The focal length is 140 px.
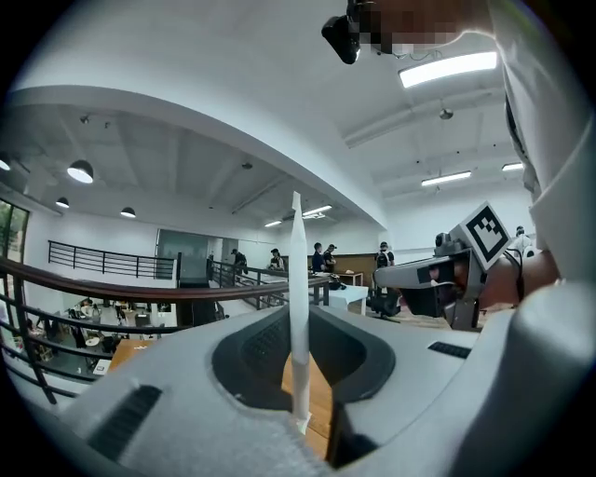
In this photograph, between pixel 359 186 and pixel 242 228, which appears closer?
pixel 359 186

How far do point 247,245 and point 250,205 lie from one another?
2.097 metres

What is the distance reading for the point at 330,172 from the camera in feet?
6.571

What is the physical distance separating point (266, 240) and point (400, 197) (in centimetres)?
671.5

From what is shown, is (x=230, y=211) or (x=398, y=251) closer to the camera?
(x=398, y=251)

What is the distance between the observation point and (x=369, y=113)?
6.621ft

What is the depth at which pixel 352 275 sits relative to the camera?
16.174 feet

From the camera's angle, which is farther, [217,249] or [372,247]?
[217,249]

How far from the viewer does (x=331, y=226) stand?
21.361 ft

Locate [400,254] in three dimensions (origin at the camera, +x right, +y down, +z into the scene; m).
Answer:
(3.665, 0.635, 4.377)

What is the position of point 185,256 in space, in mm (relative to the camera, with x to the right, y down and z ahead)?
(-5437, 944, 5677)

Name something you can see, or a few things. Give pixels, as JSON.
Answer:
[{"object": "white paper-wrapped straw", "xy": [298, 298]}]

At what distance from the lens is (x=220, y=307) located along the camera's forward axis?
4.245 m

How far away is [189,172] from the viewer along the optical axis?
371.0 centimetres

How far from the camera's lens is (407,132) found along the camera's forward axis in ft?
7.163

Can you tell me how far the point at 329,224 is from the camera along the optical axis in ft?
21.664

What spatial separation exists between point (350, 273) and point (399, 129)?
4661 millimetres

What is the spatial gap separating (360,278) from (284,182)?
4679 millimetres
